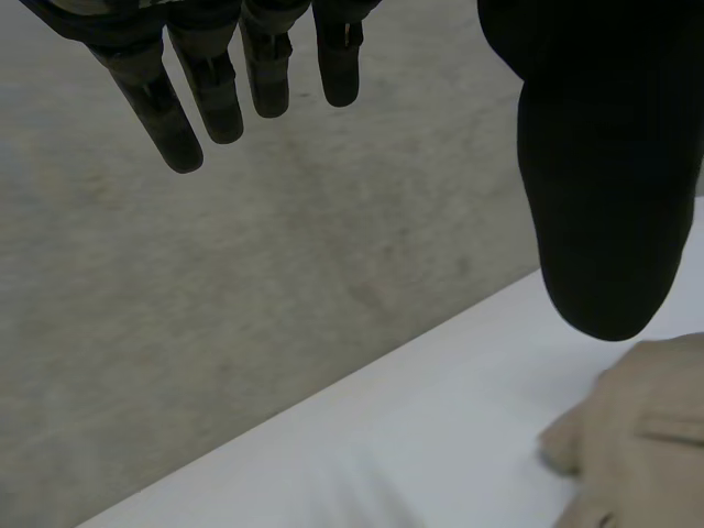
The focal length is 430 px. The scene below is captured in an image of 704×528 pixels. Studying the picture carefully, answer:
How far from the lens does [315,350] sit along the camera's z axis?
0.672 meters

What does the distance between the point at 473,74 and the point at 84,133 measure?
61.5cm

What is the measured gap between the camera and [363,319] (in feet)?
2.274

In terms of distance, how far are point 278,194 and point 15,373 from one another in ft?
1.394

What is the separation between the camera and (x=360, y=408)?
56.1 cm

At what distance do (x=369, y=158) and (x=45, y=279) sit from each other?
0.491m

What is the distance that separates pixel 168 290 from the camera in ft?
2.011

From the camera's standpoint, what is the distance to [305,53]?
26.10 inches

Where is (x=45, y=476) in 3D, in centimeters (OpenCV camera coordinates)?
(-41.3, 28.1, 57.5)

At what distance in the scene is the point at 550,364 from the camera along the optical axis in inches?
18.07

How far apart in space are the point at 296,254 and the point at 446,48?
433 millimetres

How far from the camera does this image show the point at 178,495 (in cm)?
56.0

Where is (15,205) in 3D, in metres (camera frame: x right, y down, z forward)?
(-0.440, -0.082, 0.559)

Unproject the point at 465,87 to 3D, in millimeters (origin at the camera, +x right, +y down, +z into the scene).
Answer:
(194, -311, 740)

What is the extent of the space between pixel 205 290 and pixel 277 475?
27.4cm

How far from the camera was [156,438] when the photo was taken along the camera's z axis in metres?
0.612

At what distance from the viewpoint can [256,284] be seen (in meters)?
0.647

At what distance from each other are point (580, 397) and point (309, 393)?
15.62 inches

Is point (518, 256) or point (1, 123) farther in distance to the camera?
point (518, 256)
